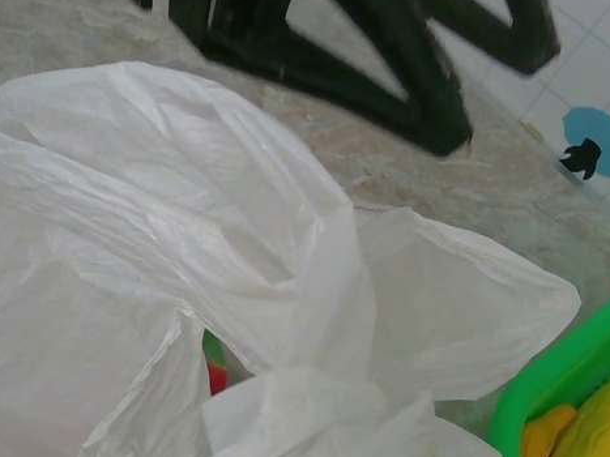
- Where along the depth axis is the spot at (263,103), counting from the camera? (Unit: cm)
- ~50.5 cm.
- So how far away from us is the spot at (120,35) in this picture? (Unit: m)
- ~0.525 m.
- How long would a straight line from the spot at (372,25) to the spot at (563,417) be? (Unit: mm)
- ~336 mm.
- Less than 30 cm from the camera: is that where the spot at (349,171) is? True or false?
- False.
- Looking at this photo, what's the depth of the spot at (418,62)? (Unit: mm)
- ~116 mm.
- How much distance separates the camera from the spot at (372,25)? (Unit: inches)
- ~4.5 in.
